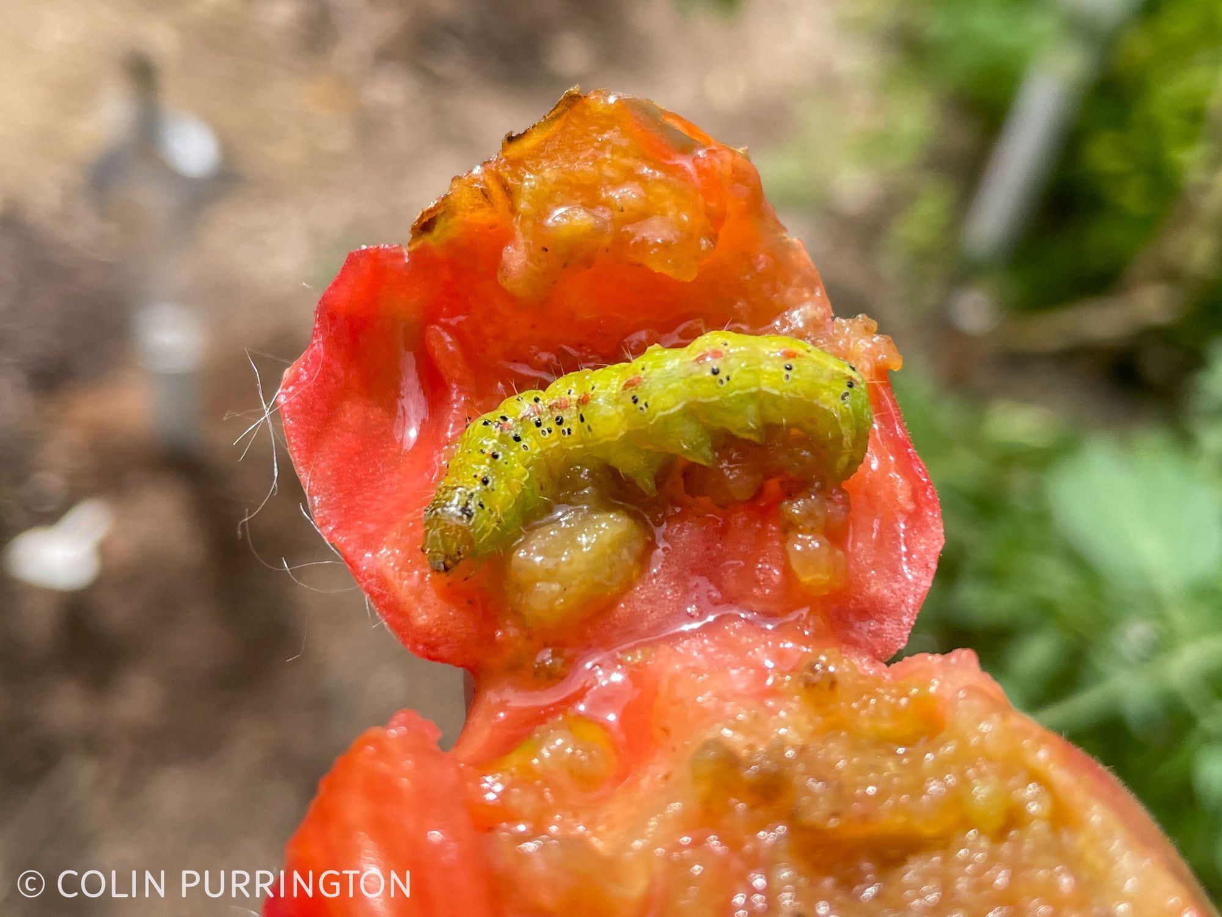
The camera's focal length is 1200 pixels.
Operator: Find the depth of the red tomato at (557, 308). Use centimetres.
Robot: Roughly 5.4 centimetres.
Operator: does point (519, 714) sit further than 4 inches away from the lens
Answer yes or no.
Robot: no
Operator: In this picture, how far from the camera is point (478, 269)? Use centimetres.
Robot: Somewhere near 5.3 centimetres.
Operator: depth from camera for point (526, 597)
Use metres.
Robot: Estimated at 0.050 metres.
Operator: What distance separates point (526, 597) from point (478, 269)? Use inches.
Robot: 0.6 inches or so.
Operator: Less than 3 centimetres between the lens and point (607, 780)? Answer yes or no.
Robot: no
